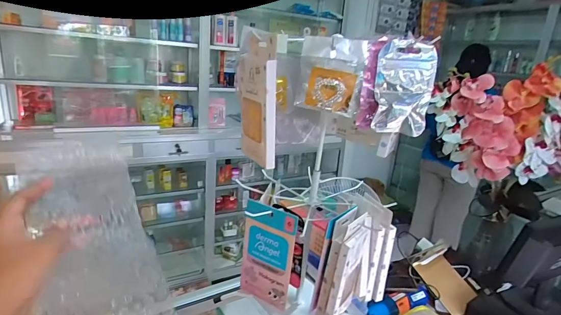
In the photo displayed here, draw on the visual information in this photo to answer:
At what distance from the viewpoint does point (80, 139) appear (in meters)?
1.605

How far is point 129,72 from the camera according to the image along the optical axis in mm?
1743

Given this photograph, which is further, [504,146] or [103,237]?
[504,146]

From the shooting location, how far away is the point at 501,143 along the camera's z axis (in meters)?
0.924

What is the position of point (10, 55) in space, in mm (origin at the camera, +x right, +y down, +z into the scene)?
(-1338, -505, 1646)

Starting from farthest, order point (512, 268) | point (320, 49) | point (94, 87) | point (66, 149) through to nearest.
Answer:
1. point (94, 87)
2. point (66, 149)
3. point (512, 268)
4. point (320, 49)

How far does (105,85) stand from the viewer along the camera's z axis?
1759 millimetres

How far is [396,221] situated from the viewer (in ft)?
8.945

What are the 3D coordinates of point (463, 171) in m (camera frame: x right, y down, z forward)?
(0.590, 0.043, 1.067)

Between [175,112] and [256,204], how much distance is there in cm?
157.8

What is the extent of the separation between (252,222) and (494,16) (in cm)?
271.6

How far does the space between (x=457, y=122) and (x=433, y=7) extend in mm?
1786

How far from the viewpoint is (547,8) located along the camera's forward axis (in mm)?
2008

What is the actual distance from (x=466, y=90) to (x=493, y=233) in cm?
45.8

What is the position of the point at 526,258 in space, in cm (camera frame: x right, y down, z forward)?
(59.1, 24.2, 79.8)

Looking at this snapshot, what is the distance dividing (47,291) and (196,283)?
5.413 feet

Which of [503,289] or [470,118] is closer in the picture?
[503,289]

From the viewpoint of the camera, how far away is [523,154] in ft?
2.997

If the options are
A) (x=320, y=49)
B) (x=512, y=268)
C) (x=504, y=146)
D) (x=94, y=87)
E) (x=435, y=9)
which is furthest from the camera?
(x=435, y=9)

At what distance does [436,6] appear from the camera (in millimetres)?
2437

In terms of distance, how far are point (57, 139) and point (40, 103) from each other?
0.831ft

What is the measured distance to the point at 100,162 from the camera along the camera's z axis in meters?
1.640

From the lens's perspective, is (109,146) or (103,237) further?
(109,146)
